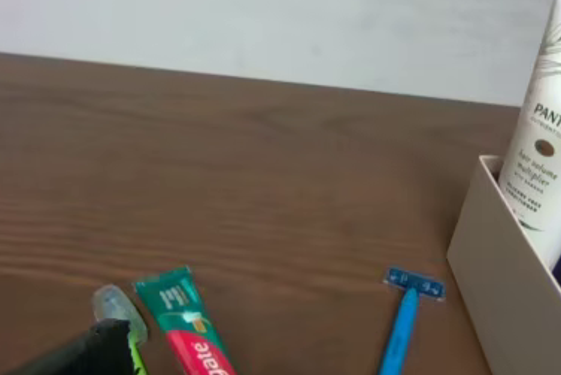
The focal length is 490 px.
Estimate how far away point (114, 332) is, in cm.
8.9
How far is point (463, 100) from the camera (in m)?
0.636
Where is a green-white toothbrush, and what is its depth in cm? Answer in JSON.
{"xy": [114, 305], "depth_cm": 26.1}
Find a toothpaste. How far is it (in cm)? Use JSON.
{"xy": [169, 296], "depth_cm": 28.5}
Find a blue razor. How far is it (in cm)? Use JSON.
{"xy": [418, 286], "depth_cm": 33.4}
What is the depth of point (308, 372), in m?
0.271
